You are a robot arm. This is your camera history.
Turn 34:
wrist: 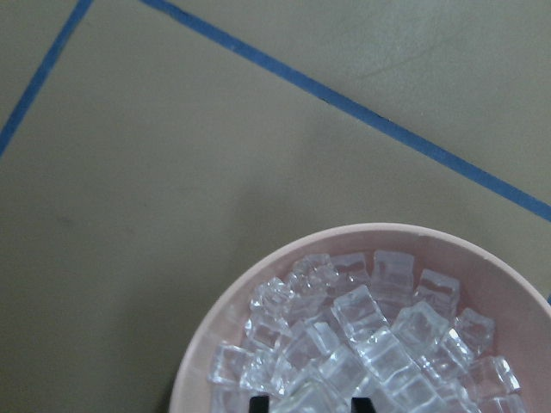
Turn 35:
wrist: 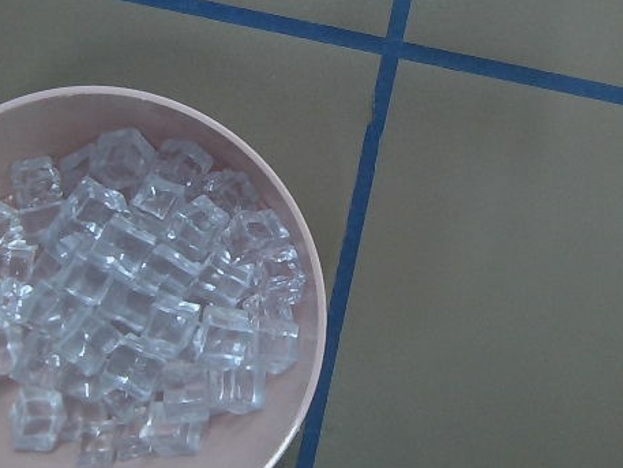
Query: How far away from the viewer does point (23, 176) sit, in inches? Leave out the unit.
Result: 12.7
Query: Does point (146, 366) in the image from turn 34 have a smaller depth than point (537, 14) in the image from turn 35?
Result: Yes.
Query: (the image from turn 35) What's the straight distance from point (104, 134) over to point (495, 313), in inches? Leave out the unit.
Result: 9.5
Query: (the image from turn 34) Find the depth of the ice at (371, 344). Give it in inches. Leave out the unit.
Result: 8.9
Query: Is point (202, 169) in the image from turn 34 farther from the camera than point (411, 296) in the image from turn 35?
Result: No.
